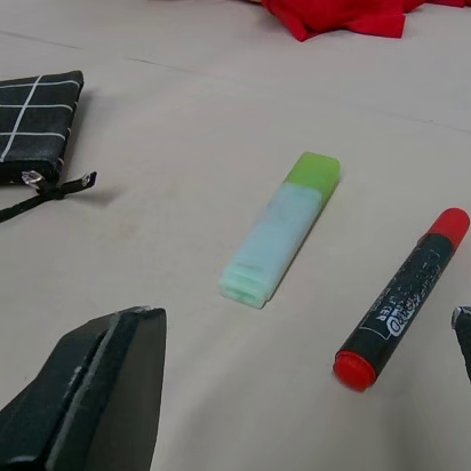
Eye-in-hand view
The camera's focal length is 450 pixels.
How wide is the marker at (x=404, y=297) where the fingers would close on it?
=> 17 millimeters
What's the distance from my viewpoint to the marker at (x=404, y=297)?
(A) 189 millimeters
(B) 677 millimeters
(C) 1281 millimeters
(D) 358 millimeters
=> (A)
